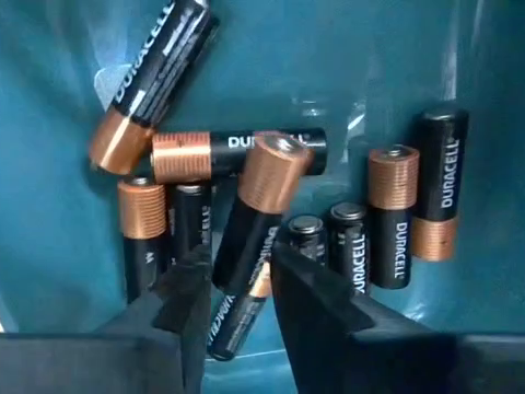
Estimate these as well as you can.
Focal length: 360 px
(1) How do I reposition the tool tip sideways and up or down so it's aimed at the teal bin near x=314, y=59 in cm?
Solution: 1.9 centimetres to the right and 5.9 centimetres up
(2) Tell me the horizontal and vertical moves to align the end effector with the dark battery near x=348, y=242. [cm]
Solution: 3.4 centimetres to the right and 0.3 centimetres up
(3) how far from the Duracell battery near x=183, y=31 are the gripper tips right now
[cm]
Solution: 6.7 centimetres
(4) Please estimate how far the teal bin lies ahead of the gripper tips along its pointing axis. [cm]
Solution: 1.3 centimetres
